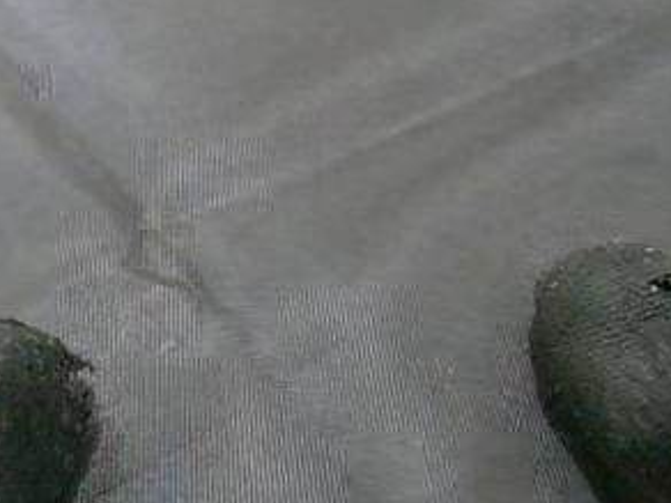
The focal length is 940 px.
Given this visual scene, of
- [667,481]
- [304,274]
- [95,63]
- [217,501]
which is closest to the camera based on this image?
[667,481]

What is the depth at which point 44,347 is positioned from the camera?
0.091m

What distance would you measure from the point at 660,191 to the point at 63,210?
0.306ft

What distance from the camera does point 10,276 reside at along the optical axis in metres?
0.134

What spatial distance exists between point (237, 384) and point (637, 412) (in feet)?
0.177

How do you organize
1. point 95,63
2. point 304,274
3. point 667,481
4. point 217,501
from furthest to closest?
point 95,63
point 304,274
point 217,501
point 667,481

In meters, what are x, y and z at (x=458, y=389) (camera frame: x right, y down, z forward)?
(0.015, 0.018, 0.120)

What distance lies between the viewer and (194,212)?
0.468ft

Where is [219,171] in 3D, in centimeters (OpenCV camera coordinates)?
(-1.9, -1.3, 14.9)

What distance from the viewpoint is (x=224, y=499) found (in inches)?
4.26

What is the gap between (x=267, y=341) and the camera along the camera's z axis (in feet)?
0.412

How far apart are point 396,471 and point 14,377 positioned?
1.89 inches

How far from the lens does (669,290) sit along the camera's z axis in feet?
0.273

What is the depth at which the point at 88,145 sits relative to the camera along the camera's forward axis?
0.499ft

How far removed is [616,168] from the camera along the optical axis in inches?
6.00

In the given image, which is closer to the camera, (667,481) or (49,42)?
(667,481)

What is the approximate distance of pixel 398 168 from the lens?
0.494 ft

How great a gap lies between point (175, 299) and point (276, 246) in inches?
0.68

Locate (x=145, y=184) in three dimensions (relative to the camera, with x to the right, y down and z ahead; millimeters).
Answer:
(-30, -11, 147)

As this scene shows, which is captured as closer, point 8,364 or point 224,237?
point 8,364

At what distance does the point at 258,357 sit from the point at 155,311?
0.017 m

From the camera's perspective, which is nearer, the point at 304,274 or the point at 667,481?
the point at 667,481
